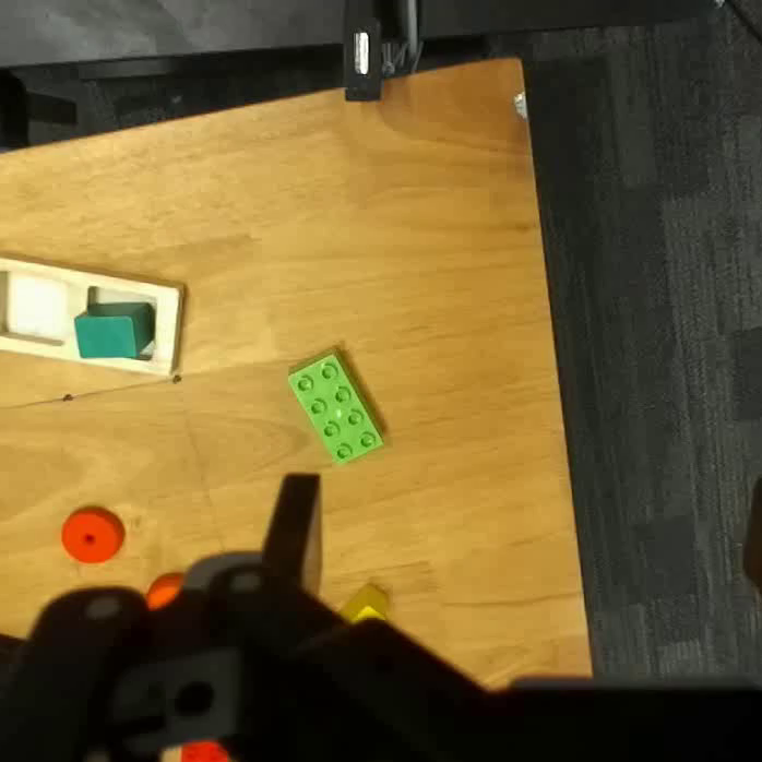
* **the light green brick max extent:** 6.8 centimetres.
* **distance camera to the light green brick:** 47.5 centimetres.
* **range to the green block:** 43.9 centimetres.
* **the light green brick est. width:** 3.6 centimetres.
